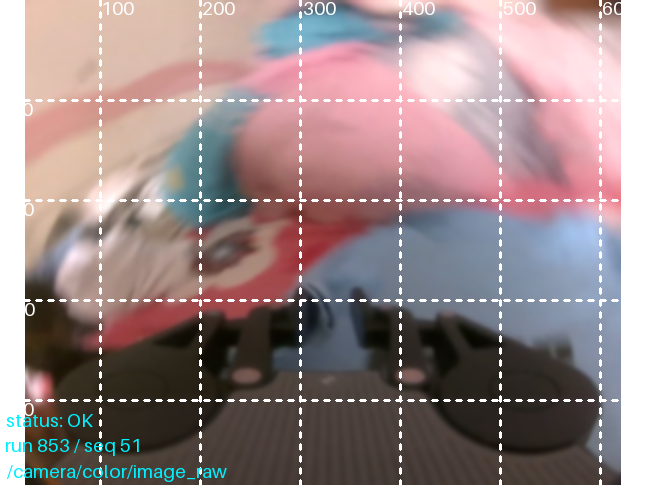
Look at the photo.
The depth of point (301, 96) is 0.350 m.
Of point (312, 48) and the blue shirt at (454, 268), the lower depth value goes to the blue shirt at (454, 268).
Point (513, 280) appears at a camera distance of 0.202 m.
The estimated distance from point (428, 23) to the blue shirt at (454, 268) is 0.353 m.
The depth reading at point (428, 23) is 0.309 m.
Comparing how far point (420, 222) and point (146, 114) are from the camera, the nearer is point (420, 222).
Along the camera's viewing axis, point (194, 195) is 0.493 m out.
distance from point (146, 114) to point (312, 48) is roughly 0.878 m
